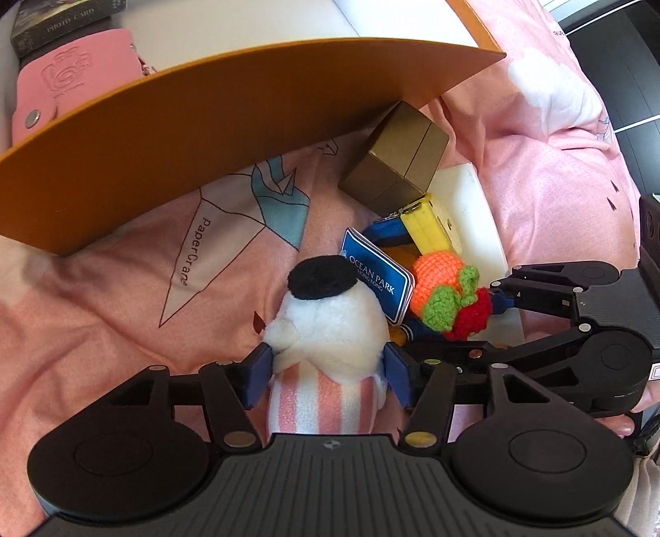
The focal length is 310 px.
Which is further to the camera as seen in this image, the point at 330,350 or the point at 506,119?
the point at 506,119

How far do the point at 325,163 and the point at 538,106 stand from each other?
22.9 centimetres

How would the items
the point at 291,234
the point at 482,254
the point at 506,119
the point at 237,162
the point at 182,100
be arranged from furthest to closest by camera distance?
the point at 506,119 > the point at 482,254 > the point at 291,234 > the point at 237,162 > the point at 182,100

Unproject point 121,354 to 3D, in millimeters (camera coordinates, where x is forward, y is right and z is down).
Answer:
(127, -107, 40)

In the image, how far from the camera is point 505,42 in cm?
21.1

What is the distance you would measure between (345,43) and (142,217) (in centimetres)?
14.4

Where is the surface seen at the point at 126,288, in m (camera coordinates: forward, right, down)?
(0.140, -0.111, 0.006)

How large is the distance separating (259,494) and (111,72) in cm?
18.0

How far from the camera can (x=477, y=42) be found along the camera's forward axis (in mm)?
156

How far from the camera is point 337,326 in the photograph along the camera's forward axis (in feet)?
0.442

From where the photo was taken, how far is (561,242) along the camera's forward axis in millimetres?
224

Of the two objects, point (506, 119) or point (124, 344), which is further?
point (506, 119)

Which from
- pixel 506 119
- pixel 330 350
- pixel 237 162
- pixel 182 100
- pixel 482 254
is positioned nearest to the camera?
pixel 182 100

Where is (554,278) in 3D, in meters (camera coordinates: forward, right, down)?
(0.170, 0.153, 0.001)

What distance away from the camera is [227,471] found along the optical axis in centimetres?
5.0

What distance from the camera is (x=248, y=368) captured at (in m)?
0.104

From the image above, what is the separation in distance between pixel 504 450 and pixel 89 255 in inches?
7.73

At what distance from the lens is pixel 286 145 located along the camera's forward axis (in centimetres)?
17.8

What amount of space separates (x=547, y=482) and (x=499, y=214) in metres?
0.253

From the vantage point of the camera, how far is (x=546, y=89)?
0.210 meters

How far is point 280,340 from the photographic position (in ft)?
0.446

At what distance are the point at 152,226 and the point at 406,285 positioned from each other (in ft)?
0.484
